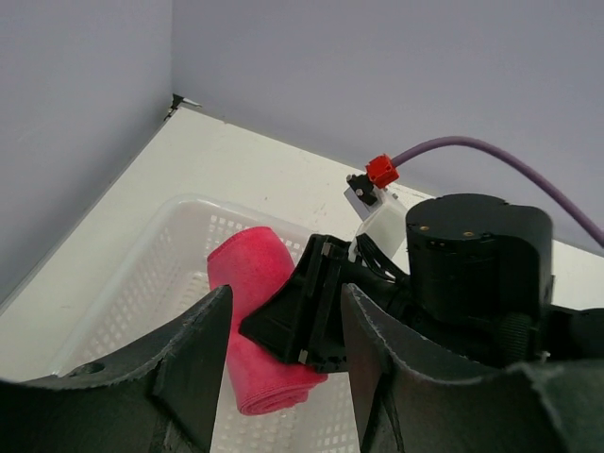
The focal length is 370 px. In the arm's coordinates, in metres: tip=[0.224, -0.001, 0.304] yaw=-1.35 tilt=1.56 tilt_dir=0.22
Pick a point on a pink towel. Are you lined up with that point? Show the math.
Pink towel: at (255, 263)
Spot straight below the gripper: (220, 442)
Gap right in the picture ≈ 0.000 m
Gap up in the picture ≈ 0.105 m
Picture right, in the arm's axes = (cos(yaw), sin(yaw)) = (cos(-1.35), sin(-1.35)) = (0.219, -0.976)
Picture up, in the arm's axes = (-sin(yaw), cos(yaw)) = (0.976, 0.219)
Move = gap right * picture right + gap up * picture up = 0.000 * (0.219, -0.976) + 0.105 * (0.976, 0.219) = (0.102, 0.023) m
Target = tip + move = (0.224, -0.001) + (0.102, 0.023) = (0.326, 0.022) m
Distance to move = sqrt(0.102^2 + 0.023^2) = 0.105 m
Lined up (within 0.02 m)? 0.105 >= 0.02, so no
